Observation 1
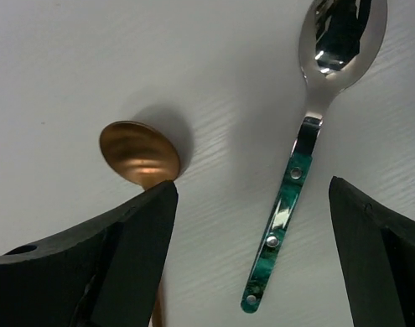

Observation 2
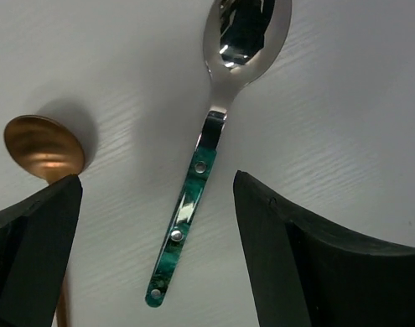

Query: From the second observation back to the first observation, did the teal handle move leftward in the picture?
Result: no
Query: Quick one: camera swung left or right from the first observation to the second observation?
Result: right
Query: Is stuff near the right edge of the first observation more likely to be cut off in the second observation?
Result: no
